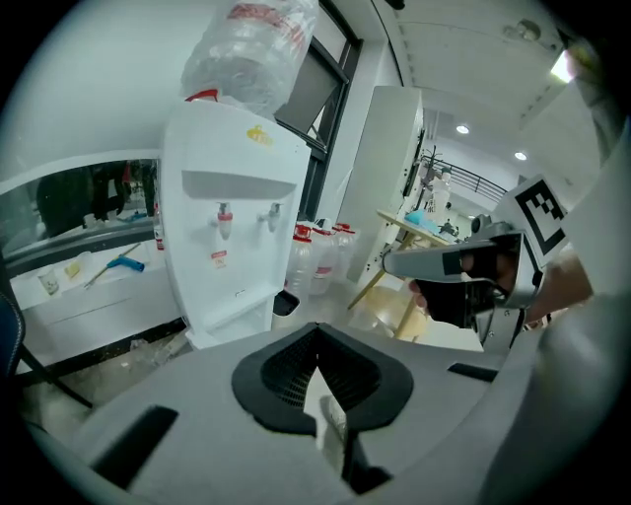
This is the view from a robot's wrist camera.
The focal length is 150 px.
The surface at (334, 304) — depth? -> Around 42.2 inches.
The surface at (322, 234) — depth? -> Around 38.0 inches.
The surface at (388, 292) — depth? -> Around 33.9 inches.
The surface at (302, 206) — depth? -> Around 60.4 inches.
The surface at (235, 162) — depth? -> Around 7.9 inches.
The surface at (205, 170) — depth? -> Around 6.7 inches.
